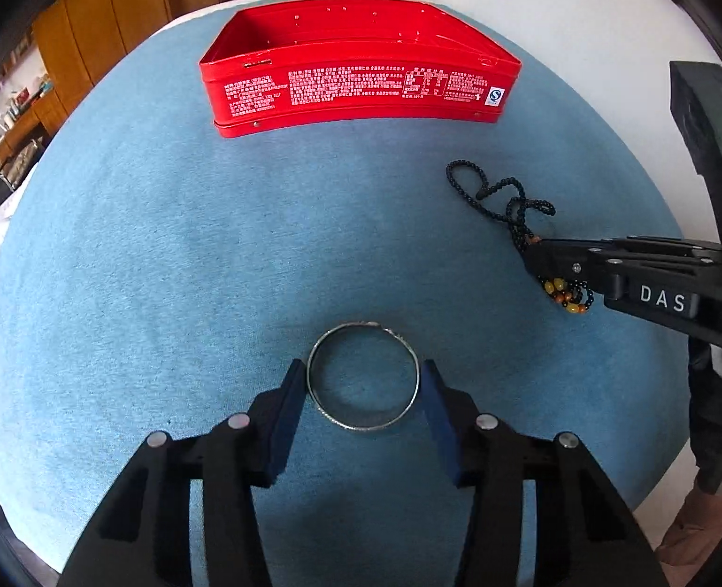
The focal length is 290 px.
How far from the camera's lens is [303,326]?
12.5 centimetres

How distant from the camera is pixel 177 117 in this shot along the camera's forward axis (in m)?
0.188

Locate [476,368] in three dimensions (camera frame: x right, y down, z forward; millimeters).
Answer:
(53, 35, 122)

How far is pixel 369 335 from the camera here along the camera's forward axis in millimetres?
126

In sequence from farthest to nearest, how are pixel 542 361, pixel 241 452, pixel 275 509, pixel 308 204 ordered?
pixel 308 204
pixel 542 361
pixel 275 509
pixel 241 452

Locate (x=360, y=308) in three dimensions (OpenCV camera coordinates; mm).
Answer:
(0, 7, 130)

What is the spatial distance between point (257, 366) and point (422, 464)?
83 mm

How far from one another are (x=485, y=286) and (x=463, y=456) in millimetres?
96

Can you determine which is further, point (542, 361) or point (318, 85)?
point (318, 85)

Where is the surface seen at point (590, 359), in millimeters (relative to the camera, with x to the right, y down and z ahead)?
(135, 38, 126)

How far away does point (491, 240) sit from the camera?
0.152 meters

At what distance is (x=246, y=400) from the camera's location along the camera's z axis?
110 mm

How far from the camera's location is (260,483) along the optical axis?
0.199 feet

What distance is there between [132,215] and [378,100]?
0.191 m

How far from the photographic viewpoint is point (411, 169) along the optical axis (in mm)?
169

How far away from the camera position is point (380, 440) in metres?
0.108

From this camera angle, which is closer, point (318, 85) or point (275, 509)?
point (275, 509)

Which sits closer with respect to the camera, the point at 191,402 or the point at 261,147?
the point at 191,402

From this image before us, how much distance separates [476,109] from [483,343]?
0.631 feet

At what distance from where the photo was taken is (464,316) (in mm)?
132

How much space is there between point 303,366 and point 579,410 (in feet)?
0.484

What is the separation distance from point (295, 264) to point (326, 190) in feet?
0.164

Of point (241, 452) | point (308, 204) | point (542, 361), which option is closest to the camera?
point (241, 452)
